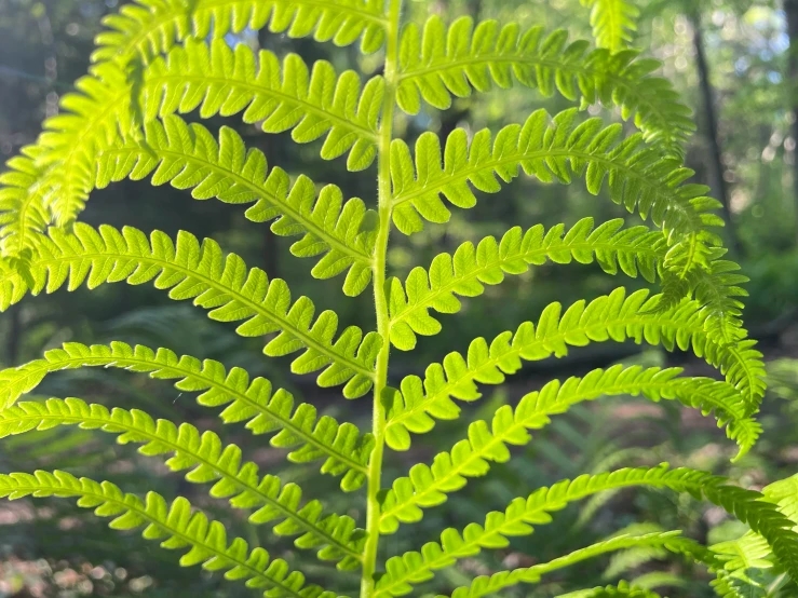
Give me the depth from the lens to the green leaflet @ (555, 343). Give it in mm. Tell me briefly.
236 mm, roughly.
